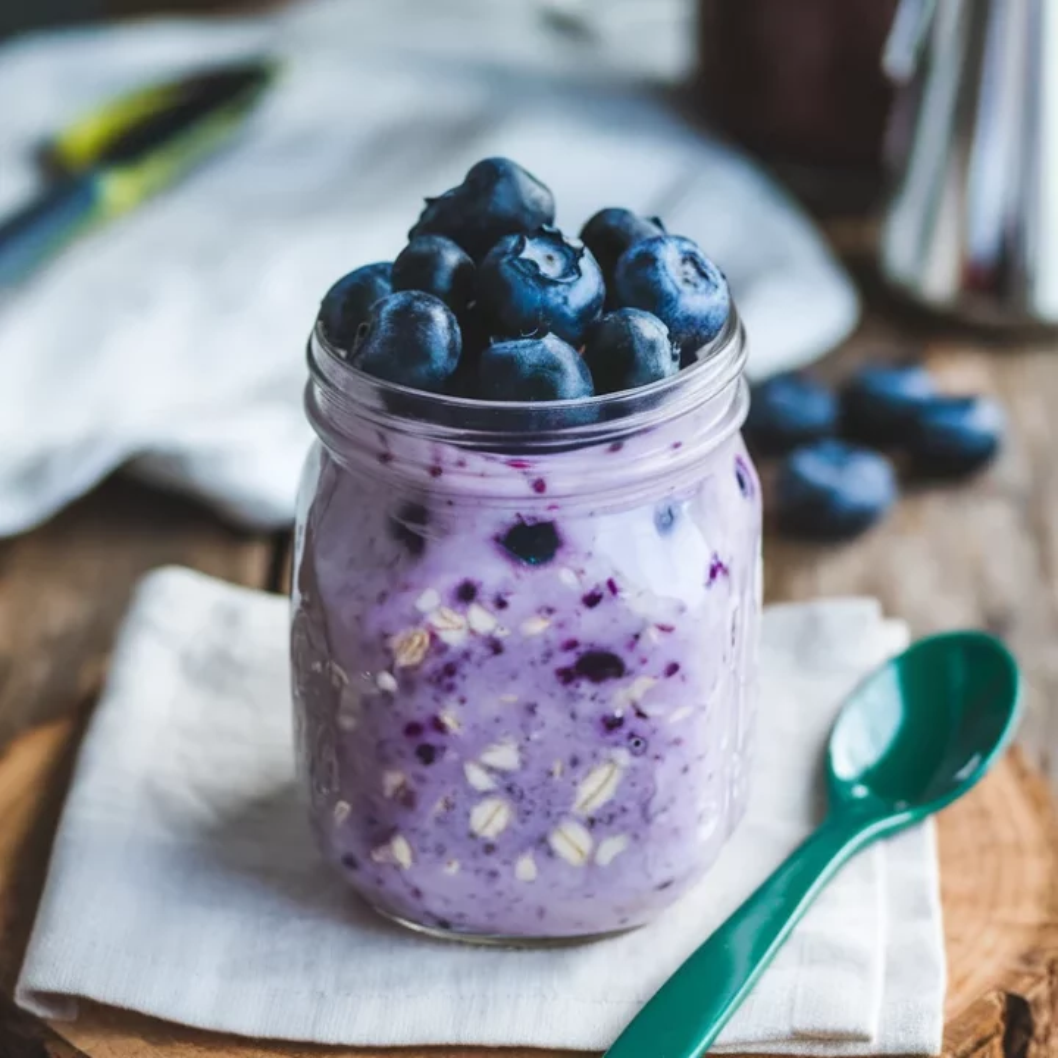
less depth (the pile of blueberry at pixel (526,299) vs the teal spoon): the pile of blueberry
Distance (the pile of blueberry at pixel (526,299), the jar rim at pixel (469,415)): 19 mm
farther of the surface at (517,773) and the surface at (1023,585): the surface at (1023,585)
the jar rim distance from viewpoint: 351 mm
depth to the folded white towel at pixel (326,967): 392 mm
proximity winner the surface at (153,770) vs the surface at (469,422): the surface at (469,422)
